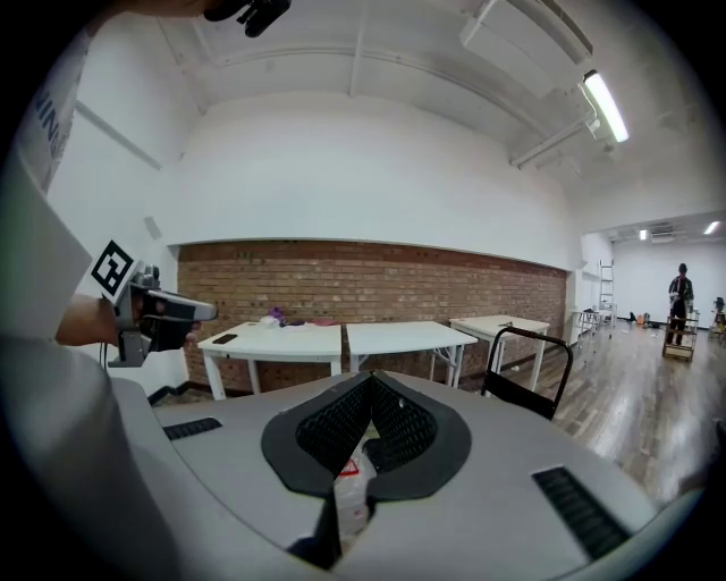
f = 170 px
How far from the camera would you say the point at (x=368, y=163) is?
a. 4.2ft
b. 2.3ft

a

Roughly how much farther back than the point at (x=252, y=192) is the point at (x=387, y=145)?
a. 0.9ft
b. 0.3ft
c. 0.4ft
d. 0.6ft

d

I'm wondering how far the point at (x=302, y=247) is from the point at (x=284, y=149).
a. 4.5ft
b. 2.9ft

b

What depth does the camera see the point at (x=284, y=149) at?
a. 0.4ft
b. 1.8ft
c. 0.9ft
d. 3.7ft

d

Along the viewing direction, how far away is the point at (x=302, y=247)?
a. 2.0ft
b. 9.4ft
c. 4.4ft

c

